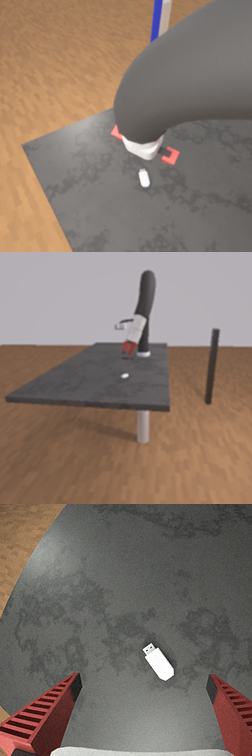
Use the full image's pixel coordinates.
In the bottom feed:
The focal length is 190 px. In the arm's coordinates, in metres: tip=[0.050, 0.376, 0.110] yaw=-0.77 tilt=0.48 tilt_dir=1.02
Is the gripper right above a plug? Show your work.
Plug: pixel (159, 662)
Where the gripper would land: (154, 667)
Offset right in the picture ≈ 0.006 m
Offset up in the picture ≈ 0.007 m
Picture right, in the arm's axes = (cos(yaw), sin(yaw)) = (cos(-0.77), sin(-0.77)) = (0.718, -0.696)
Picture up, in the arm's axes = (-sin(yaw), cos(yaw)) = (0.696, 0.718)
Move = offset right × picture right + offset up × picture up = 0.006 × (0.718, -0.696) + 0.007 × (0.696, 0.718) = (0.009, 0.001) m
New position = tip + move = (0.050, 0.376) + (0.009, 0.001) = (0.059, 0.377) m
Distance to move = √(0.009² + 0.001²) = 0.009 m
Lined up (within 0.02 m)? 0.009 < 0.02, so yes
